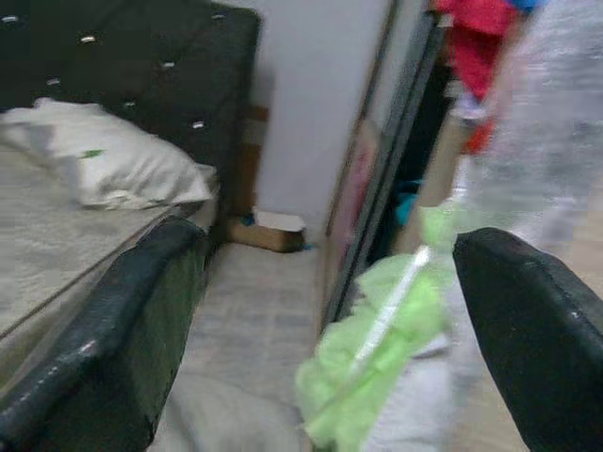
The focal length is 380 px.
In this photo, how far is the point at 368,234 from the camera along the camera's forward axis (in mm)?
1032

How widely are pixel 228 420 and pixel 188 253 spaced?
1.009m

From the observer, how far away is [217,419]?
947 mm

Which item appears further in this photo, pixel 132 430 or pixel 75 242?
pixel 75 242

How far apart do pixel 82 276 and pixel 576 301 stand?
0.797m

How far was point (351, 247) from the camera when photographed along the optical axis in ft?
3.433

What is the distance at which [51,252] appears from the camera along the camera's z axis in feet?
2.454

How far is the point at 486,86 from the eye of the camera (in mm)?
622

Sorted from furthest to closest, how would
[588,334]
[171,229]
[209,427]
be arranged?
[209,427], [171,229], [588,334]

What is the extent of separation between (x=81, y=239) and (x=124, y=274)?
85.5cm

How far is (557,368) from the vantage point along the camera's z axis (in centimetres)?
6.8

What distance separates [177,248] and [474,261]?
0.068m

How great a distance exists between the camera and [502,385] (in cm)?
8.1

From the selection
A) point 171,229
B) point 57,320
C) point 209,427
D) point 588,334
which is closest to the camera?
point 588,334

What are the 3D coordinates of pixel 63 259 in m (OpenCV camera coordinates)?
(-0.462, 0.073, 0.740)

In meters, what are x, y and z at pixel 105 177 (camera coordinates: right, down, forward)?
(-0.472, -0.107, 0.916)

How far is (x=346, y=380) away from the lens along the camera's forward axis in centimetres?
74.7

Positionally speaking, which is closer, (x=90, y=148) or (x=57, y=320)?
(x=57, y=320)

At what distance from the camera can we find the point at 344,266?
42.09 inches

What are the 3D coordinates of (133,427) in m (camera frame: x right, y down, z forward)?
(-0.029, 0.036, 0.066)

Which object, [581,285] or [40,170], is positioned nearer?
[581,285]

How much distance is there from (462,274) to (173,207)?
102.7 cm
